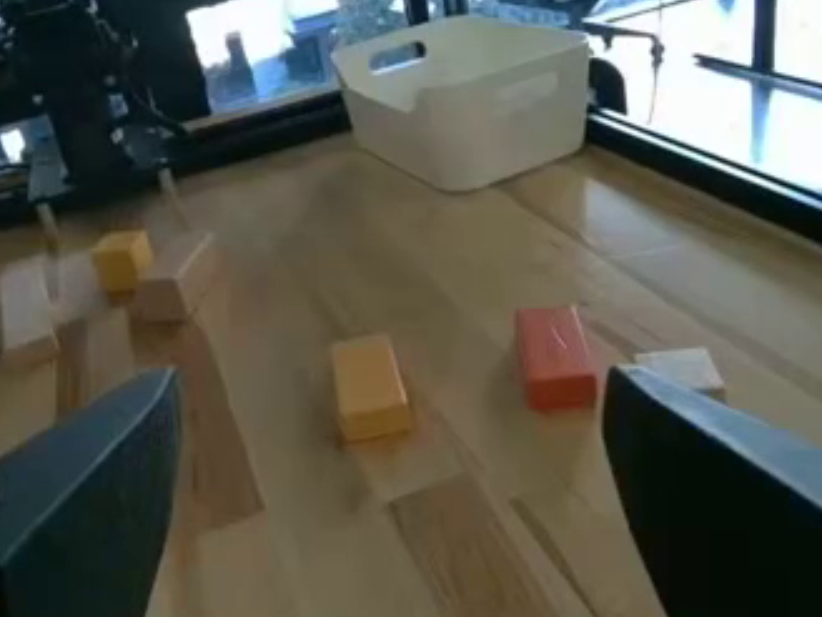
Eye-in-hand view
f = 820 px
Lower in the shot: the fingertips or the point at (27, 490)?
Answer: The point at (27, 490) is lower in the shot.
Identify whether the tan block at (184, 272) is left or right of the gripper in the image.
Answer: Left, as far as I can tell.
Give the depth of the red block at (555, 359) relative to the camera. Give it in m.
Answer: About 0.360 m from the camera.
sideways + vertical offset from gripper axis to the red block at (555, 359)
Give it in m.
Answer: Move the gripper 0.091 m right and 0.112 m down.
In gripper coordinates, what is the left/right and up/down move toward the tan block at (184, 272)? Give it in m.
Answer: The sideways and vertical offset from the gripper's axis to the tan block at (184, 272) is 0.096 m left and 0.125 m down.
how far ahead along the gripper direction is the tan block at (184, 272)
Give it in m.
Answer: 0.361 m in the pointing direction.
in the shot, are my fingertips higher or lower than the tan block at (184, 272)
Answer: In the shot, the fingertips appear lower than the tan block at (184, 272).
